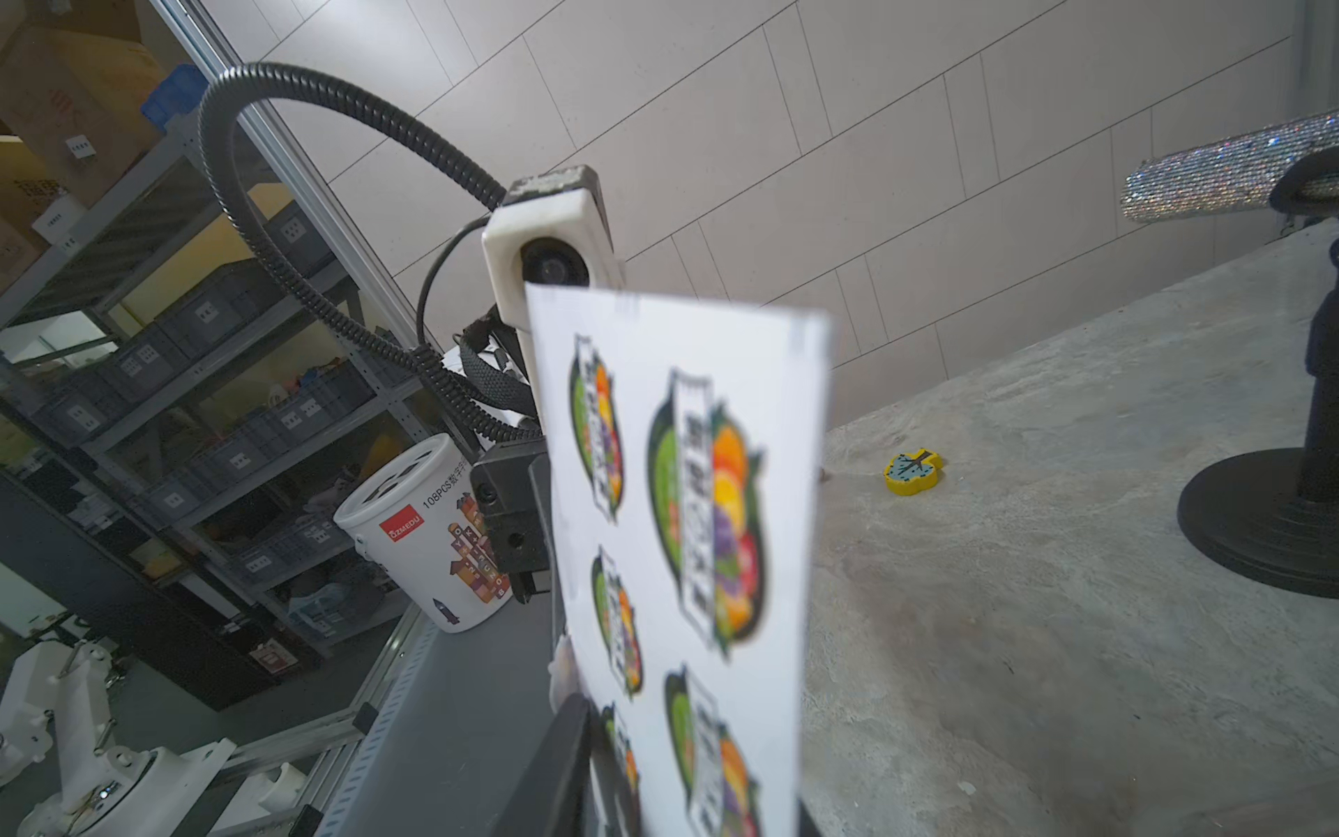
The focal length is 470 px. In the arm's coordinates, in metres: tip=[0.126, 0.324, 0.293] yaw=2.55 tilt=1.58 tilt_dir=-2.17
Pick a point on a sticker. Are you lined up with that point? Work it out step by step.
Sticker: at (588, 381)
Going straight down, the gripper lands at: (652, 712)
Gap right in the picture: about 0.020 m (measured parallel to the ground, though from here the point appears left of the landing spot)
Gap up in the picture: about 0.005 m
Picture right, in the arm's axes = (cos(yaw), sin(yaw)) = (cos(2.55), sin(2.55)) = (-0.830, 0.558)
Picture up, in the arm's axes = (-sin(yaw), cos(yaw)) = (-0.558, -0.830)
Move = gap right * picture right + gap up * picture up = 0.020 * (-0.830, 0.558) + 0.005 * (-0.558, -0.830) = (-0.019, 0.007) m
Target = tip + move = (0.126, 0.324) + (-0.019, 0.007) = (0.107, 0.331) m
Distance to move = sqrt((-0.019)^2 + 0.007^2) = 0.02025 m
Lined up (within 0.02 m)? 0.02025 >= 0.02, so no
